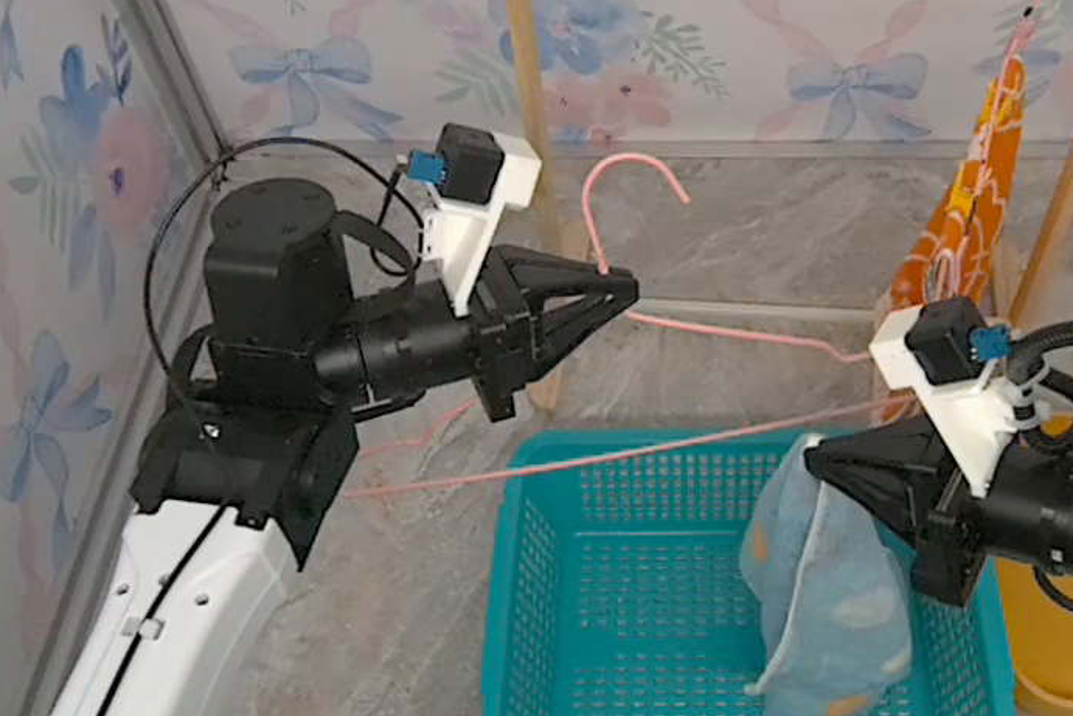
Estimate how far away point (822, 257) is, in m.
1.15
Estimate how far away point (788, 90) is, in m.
1.22
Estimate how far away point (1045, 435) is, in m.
0.56
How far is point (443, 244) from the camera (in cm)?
60.1
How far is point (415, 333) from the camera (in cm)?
60.1
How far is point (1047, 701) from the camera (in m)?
0.81
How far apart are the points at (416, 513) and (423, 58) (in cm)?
46.8
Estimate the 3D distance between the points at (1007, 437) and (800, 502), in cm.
12.9
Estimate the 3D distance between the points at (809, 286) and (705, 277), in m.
0.10
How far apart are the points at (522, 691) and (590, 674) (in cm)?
8.7
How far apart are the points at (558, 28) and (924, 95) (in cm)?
38.7
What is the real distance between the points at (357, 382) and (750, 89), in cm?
71.1
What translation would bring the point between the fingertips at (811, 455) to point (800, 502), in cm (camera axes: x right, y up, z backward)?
-0.4, -3.0, -2.3
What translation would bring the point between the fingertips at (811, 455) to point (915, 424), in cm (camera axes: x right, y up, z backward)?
5.0, 2.2, 3.8
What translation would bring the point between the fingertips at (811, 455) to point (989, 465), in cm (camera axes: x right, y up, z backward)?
8.0, 0.7, 6.9
